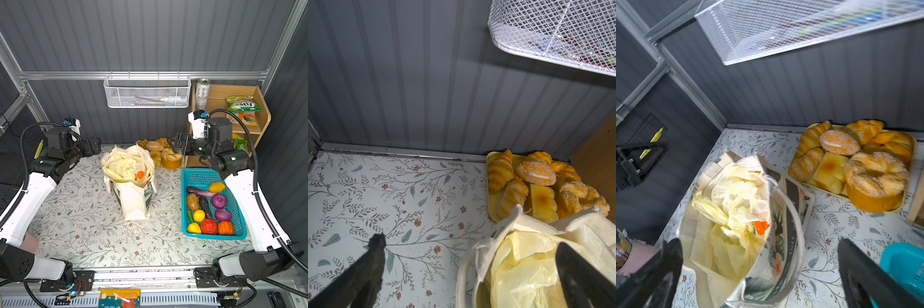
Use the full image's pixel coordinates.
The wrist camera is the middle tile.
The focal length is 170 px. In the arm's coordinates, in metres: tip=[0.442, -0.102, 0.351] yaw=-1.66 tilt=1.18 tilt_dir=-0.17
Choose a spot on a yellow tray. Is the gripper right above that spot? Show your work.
Yellow tray: pixel (492, 203)
Going straight down, the gripper lands at: (437, 296)
Gap right in the picture ≈ 0.130 m
Gap up in the picture ≈ 0.189 m
Picture right, in the arm's axes = (cos(yaw), sin(yaw)) = (cos(-1.66), sin(-1.66)) = (-0.089, -0.996)
Picture up, in the arm's axes = (-sin(yaw), cos(yaw)) = (0.996, -0.089)
Move = gap right × picture right + gap up × picture up = 0.130 × (-0.089, -0.996) + 0.189 × (0.996, -0.089) = (0.177, -0.146) m
Goal = tip + move = (0.442, -0.102) + (0.177, -0.146) = (0.619, -0.248) m
Length of the move = √(0.177² + (-0.146)²) = 0.229 m
Lined up (within 0.02 m)? 0.229 ≥ 0.02, so no
